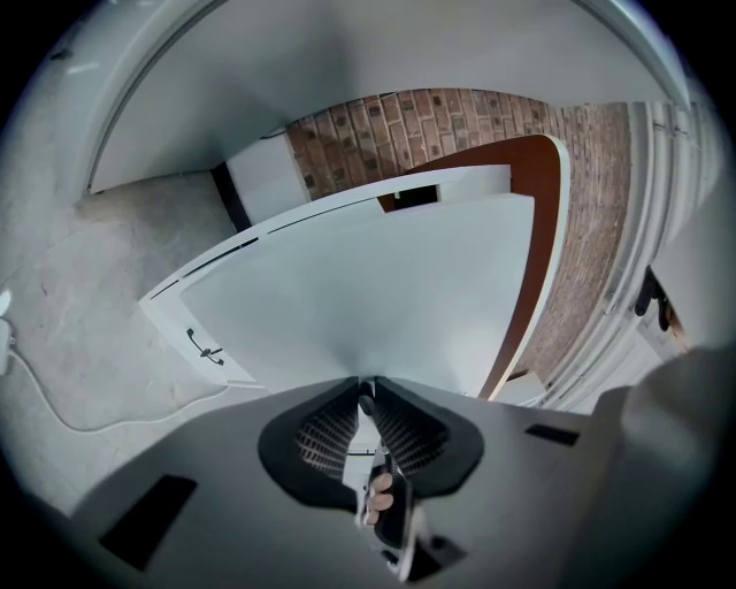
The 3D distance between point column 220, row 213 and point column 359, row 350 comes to 79.9 cm.
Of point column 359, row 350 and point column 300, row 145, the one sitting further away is point column 300, row 145.
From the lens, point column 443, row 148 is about 49.8 cm away.
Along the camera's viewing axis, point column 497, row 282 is 7.4 cm out.
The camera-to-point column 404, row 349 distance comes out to 9.6 cm.
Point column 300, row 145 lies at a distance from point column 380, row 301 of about 73.1 cm.
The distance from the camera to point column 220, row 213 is 52.6 cm.
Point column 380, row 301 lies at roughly 8.2 cm from the camera.
